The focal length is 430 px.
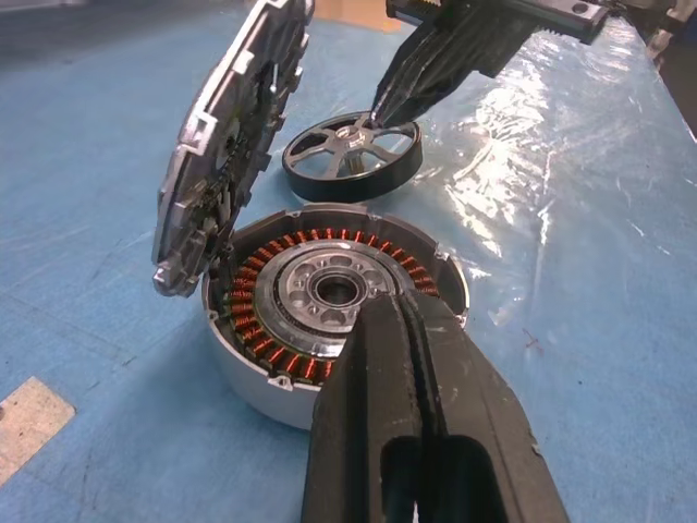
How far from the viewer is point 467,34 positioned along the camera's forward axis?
7.86 inches

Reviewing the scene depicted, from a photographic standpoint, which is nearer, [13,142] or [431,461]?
[431,461]

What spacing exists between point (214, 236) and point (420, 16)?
0.513 ft

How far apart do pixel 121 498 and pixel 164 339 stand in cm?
5.9

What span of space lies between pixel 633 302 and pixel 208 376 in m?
0.199

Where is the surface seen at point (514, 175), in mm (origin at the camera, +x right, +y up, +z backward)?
(116, 61, -294)

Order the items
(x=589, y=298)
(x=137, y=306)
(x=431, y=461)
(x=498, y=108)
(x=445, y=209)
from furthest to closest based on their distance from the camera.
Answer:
(x=498, y=108) > (x=445, y=209) > (x=589, y=298) > (x=137, y=306) > (x=431, y=461)

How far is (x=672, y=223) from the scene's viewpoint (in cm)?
26.6

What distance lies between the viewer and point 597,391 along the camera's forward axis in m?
0.165

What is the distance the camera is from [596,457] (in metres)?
0.145

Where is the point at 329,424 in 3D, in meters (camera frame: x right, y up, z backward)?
(-0.003, -0.024, -0.064)

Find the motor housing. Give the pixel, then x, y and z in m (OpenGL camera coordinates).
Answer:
(327, 315), at (-0.007, -0.018, -0.150)

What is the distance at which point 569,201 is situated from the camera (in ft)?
0.903

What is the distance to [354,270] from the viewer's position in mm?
165

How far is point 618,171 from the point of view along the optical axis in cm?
31.5

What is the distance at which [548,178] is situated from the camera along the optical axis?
0.297 metres

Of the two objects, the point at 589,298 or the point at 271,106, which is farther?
the point at 589,298

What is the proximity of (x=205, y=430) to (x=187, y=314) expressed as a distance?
54mm
